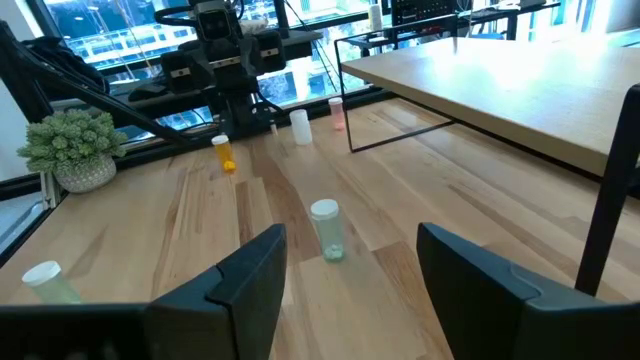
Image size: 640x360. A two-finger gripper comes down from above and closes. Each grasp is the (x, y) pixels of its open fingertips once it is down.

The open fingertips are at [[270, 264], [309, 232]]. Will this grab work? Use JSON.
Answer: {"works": false, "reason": "finger_hits_object"}

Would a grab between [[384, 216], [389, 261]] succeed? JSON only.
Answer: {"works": false, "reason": "misses"}

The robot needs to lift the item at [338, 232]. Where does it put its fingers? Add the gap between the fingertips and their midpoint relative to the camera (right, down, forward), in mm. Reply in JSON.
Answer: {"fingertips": [[305, 237], [352, 227]], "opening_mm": 47, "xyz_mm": [2, 52, 322]}

